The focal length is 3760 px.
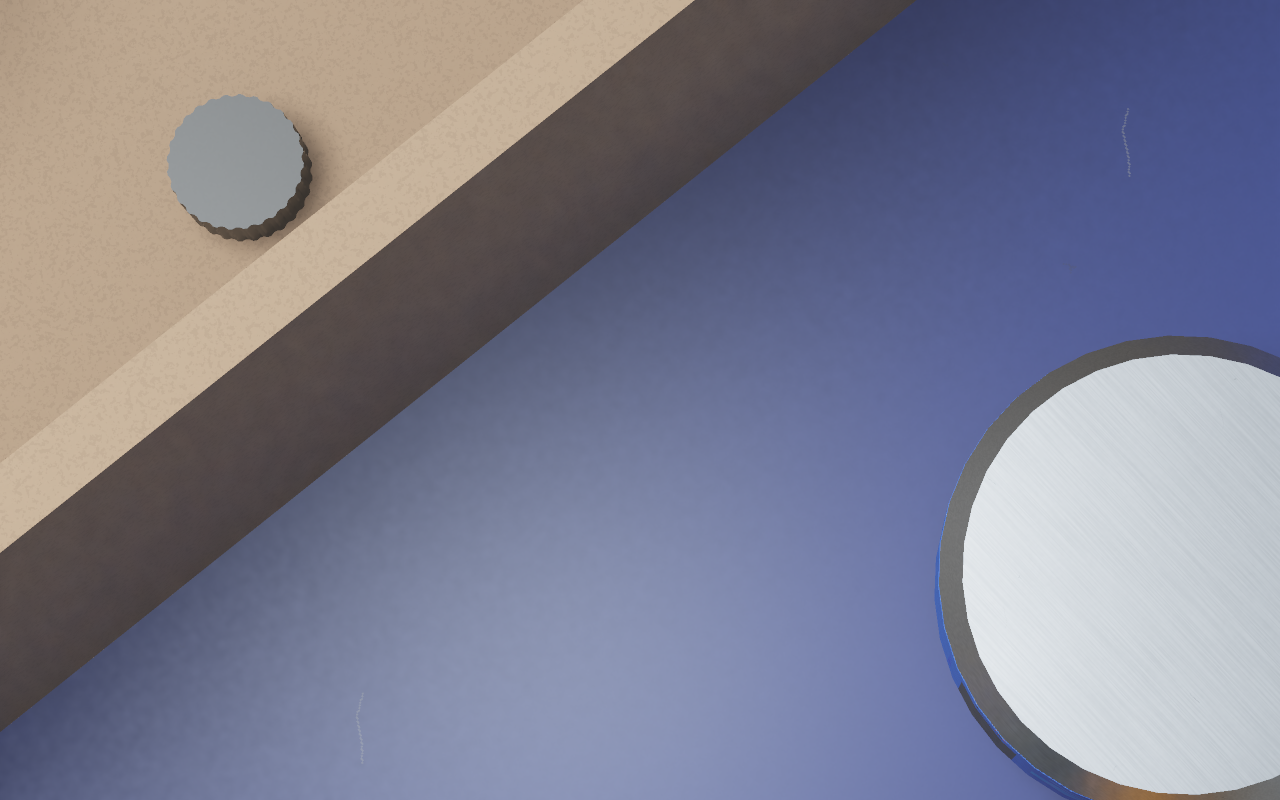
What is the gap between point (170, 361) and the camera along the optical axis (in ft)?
1.913

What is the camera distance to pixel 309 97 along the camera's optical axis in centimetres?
70.8

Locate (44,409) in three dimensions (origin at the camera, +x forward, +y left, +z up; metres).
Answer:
(0.702, 0.111, -0.002)

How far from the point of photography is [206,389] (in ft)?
1.911

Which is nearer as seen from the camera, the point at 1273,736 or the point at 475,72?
the point at 1273,736

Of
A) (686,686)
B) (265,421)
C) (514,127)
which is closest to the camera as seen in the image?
(514,127)

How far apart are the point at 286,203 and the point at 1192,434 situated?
0.171 meters

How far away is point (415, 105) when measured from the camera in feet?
2.319

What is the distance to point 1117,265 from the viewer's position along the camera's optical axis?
0.699m

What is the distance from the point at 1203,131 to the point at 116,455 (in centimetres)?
22.9

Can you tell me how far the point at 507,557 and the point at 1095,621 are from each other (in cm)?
11.2

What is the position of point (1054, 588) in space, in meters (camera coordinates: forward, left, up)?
(0.656, -0.072, -0.033)

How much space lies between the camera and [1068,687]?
653 mm

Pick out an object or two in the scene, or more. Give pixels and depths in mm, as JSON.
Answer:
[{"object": "cap", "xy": [239, 167], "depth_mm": 695}]

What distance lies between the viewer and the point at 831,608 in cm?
69.2

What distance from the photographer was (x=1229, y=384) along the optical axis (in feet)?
2.164

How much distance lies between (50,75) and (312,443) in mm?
96

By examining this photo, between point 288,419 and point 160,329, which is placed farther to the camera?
point 160,329
